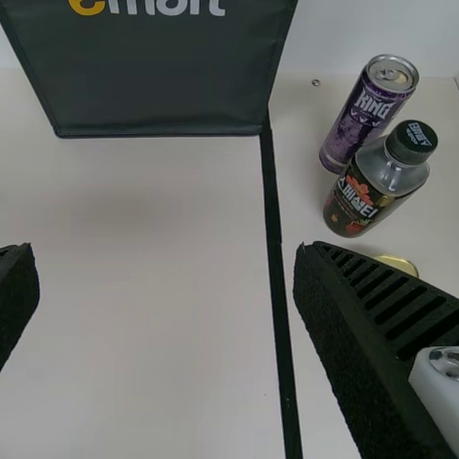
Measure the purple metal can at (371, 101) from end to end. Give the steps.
Actual span: about 15.5 cm
Opposite edges: (323, 165), (404, 59)
Apparent span = sqrt((404 - 323)^2 + (165 - 59)^2) = 133 px
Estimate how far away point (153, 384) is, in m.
0.40
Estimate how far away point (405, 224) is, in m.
0.48
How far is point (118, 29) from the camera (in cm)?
38.3
